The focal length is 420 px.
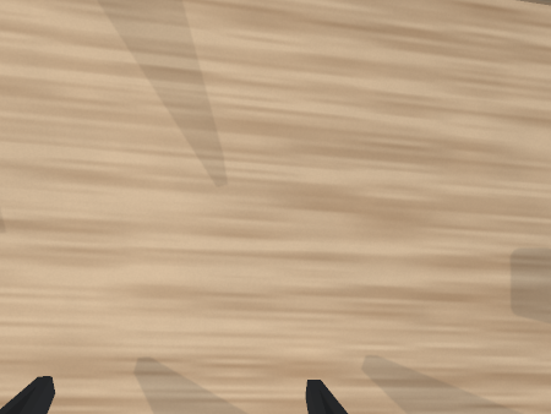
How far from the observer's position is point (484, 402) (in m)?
0.18

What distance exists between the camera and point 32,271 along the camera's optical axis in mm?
136

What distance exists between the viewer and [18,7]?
0.13 meters

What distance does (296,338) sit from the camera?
161 mm

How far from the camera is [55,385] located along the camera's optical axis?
0.14 m

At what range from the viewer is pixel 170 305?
148 millimetres

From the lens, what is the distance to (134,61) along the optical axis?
136 mm

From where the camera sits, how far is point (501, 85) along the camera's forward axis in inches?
6.66

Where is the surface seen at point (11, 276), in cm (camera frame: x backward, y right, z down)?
(-13.4, -9.0, 2.4)

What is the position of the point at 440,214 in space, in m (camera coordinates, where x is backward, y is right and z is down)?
(-0.169, 0.063, 0.003)

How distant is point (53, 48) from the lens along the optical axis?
130mm

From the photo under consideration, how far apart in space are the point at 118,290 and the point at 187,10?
0.329ft

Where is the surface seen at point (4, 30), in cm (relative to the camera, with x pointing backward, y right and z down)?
(-12.6, -8.8, -5.7)
